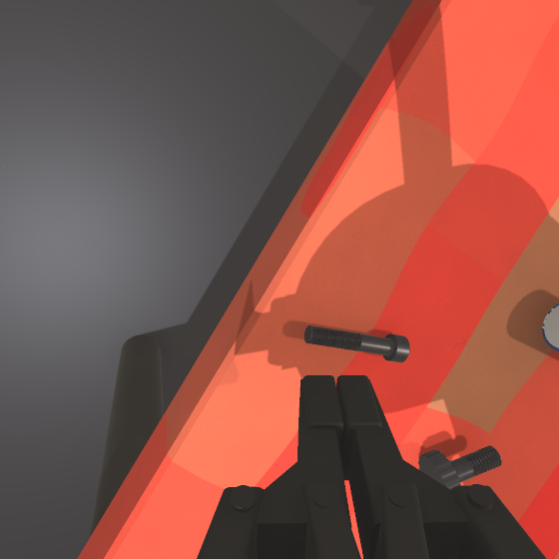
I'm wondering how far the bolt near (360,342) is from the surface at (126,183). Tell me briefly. The surface at (126,183) and the bolt near (360,342) sit about 35.4 in from each other.
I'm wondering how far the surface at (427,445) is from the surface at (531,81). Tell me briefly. The surface at (531,81) and the surface at (427,445) sit about 5.3 in from each other.
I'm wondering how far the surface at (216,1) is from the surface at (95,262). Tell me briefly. The surface at (95,262) and the surface at (216,1) sit about 23.7 in from each other.
